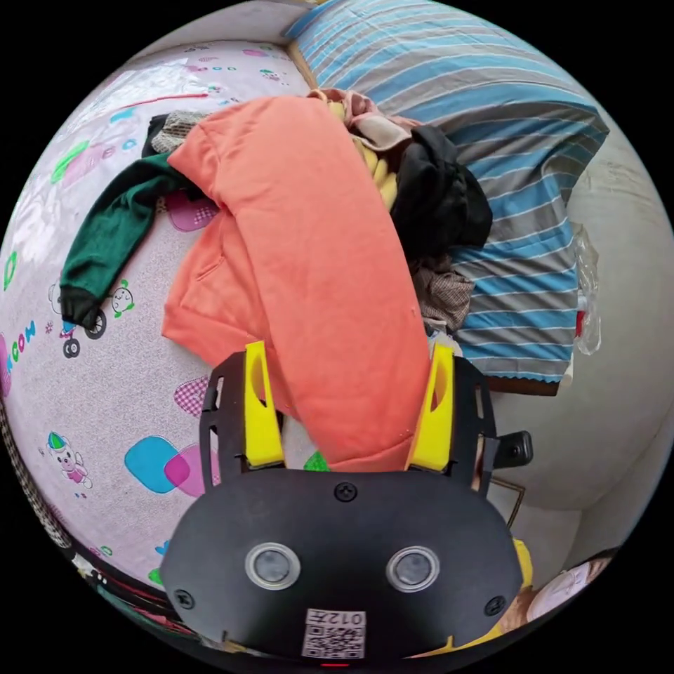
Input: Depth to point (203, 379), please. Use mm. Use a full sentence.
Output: Measured from the camera, point (203, 379) is 464 millimeters away.
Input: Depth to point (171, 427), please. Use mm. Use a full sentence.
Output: Measured from the camera, point (171, 427) is 400 millimeters away.
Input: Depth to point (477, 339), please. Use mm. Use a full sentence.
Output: Measured from the camera, point (477, 339) is 974 millimeters away.
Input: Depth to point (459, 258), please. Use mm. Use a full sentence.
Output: Measured from the camera, point (459, 258) is 861 millimeters away.
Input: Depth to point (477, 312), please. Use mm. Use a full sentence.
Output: Measured from the camera, point (477, 312) is 944 millimeters away.
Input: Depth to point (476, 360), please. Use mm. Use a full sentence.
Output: Measured from the camera, point (476, 360) is 1019 millimeters away.
